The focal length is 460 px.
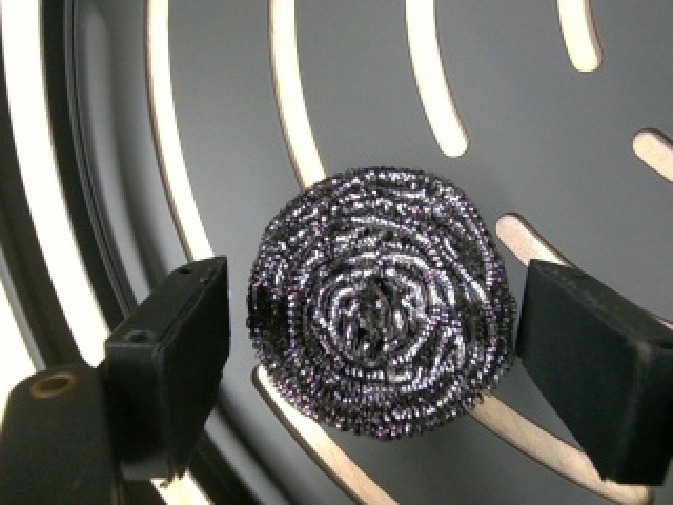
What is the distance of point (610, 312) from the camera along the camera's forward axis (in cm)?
7.2

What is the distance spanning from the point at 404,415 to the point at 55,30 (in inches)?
6.18

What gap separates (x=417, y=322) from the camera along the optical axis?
0.267ft

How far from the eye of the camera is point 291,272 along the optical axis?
0.279 ft

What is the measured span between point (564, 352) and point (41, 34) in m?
0.176

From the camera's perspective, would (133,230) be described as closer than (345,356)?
No

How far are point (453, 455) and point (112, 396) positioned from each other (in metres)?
0.097

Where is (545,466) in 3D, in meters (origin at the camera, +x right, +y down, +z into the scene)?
(0.057, 0.058, 0.125)

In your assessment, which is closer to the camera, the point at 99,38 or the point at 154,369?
the point at 154,369

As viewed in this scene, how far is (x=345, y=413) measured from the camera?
0.085 metres

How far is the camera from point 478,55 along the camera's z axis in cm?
12.9

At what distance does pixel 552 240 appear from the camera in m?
0.126

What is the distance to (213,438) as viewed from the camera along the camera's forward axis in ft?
0.452

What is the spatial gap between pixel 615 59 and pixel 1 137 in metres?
0.161

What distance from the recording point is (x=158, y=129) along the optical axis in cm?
14.1

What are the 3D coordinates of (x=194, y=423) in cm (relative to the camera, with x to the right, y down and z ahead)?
(-2.4, 2.9, 7.7)

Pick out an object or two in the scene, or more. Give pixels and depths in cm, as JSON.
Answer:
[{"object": "round steel-wool scourer", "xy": [379, 301], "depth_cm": 8.2}]

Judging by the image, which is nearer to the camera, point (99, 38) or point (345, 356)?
point (345, 356)
